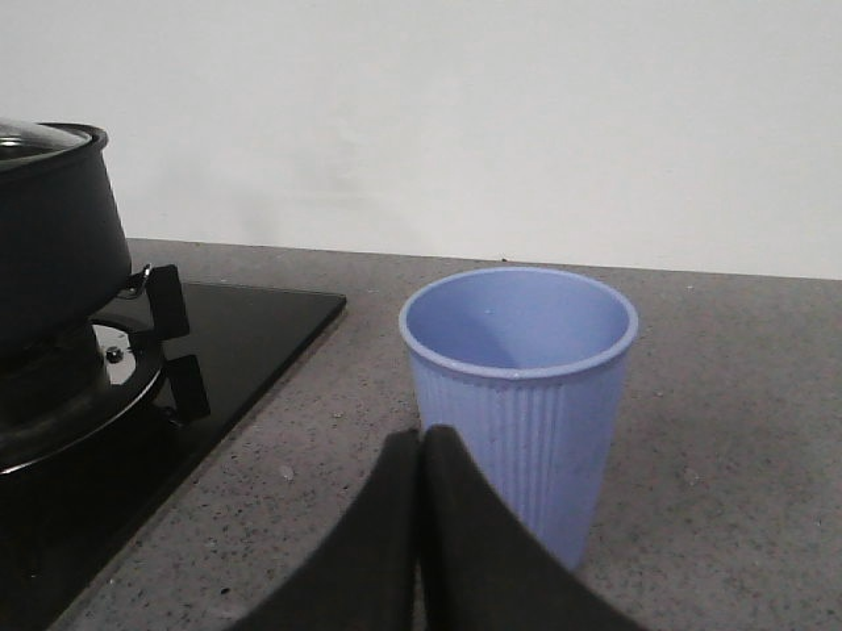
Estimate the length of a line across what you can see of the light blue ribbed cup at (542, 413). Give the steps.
Physical size ~ 6.9 cm
Edge pixels: (414, 382), (612, 431)
Size in pixels = sqrt((612 - 414)**2 + (431 - 382)**2) = 204 px
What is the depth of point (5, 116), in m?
0.641
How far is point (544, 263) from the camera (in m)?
0.539
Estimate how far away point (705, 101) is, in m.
0.454
